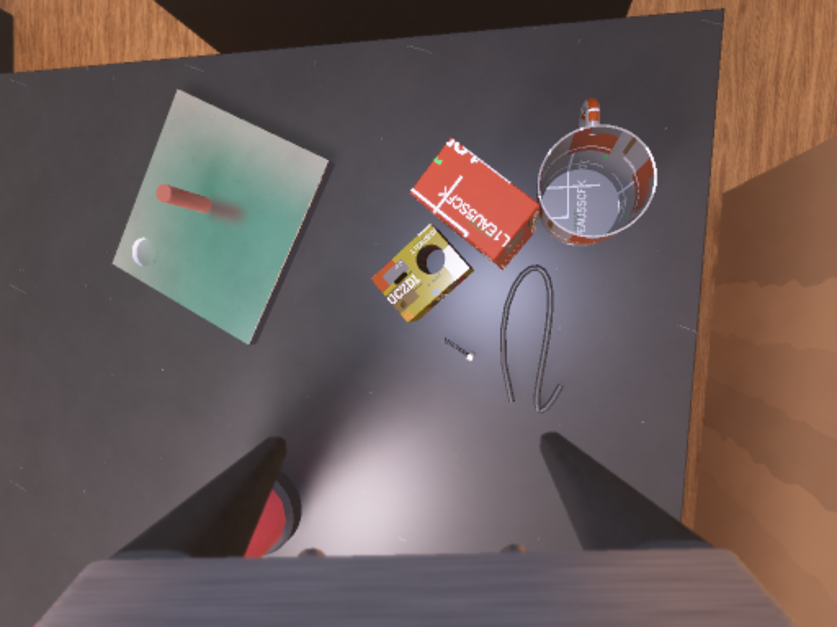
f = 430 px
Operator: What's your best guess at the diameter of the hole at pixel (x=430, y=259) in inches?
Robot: ~1.0 in
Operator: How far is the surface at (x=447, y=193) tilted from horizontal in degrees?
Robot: ~0°
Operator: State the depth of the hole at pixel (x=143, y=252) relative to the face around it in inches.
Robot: ~0.2 in
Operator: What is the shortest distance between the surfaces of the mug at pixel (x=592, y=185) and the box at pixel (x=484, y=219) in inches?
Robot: ~0.2 in
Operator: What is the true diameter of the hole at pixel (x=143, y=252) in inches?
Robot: ~1.2 in
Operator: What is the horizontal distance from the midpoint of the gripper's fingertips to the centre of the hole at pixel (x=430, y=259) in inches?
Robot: ~3.5 in
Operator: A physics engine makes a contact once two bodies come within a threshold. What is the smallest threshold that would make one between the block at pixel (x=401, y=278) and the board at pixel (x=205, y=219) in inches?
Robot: ~3.9 in
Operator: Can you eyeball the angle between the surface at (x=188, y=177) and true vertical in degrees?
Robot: ~90°
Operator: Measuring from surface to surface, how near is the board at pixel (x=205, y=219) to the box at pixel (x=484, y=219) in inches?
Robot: ~4.9 in
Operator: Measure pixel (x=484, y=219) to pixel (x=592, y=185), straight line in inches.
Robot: ~6.0 in
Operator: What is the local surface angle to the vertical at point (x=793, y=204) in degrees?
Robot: ~0°
